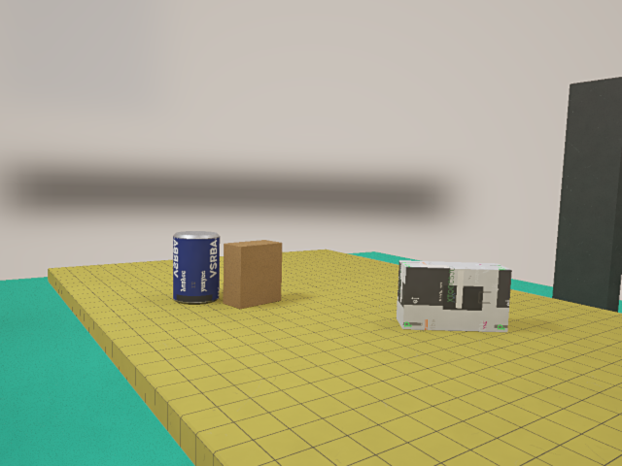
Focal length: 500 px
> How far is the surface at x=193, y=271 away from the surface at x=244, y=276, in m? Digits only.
0.08
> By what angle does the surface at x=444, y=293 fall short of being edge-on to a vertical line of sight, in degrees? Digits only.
0
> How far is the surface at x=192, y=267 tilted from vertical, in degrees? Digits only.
0
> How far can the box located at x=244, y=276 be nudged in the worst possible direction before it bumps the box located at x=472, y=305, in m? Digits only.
0.20
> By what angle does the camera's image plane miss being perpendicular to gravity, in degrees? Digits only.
84
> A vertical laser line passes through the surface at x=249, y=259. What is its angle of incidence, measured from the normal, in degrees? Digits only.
90
